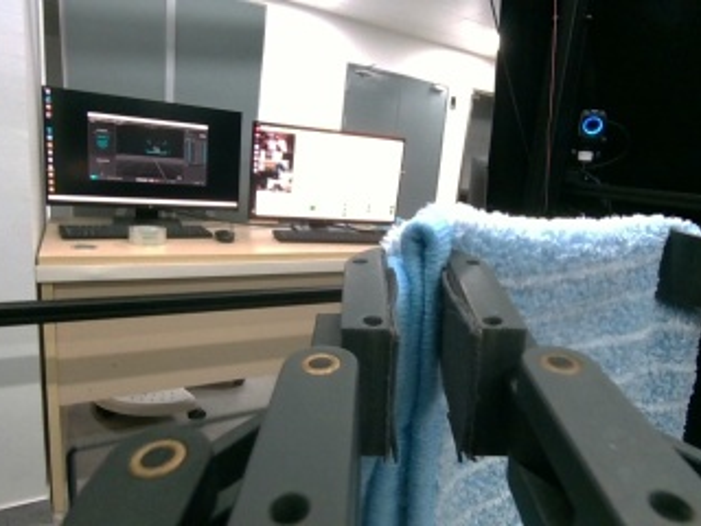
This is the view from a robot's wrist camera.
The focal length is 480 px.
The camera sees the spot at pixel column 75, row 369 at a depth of 129 centimetres.
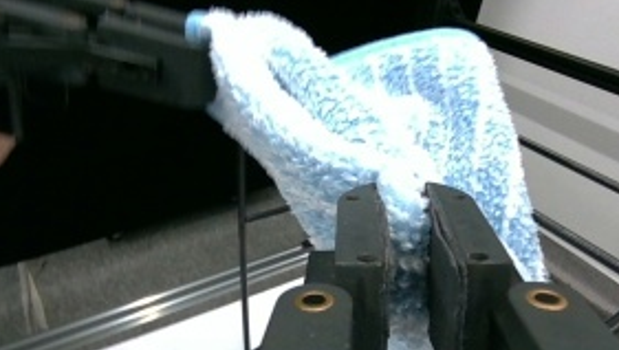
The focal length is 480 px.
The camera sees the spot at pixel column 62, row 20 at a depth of 17 centimetres.
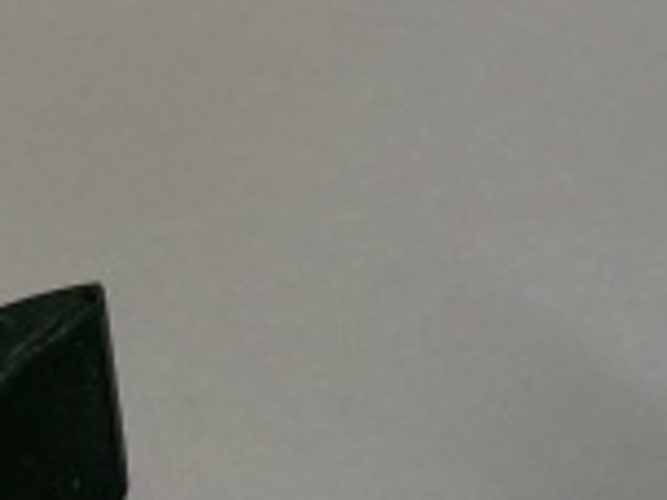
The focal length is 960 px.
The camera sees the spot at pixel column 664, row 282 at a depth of 16 centimetres.
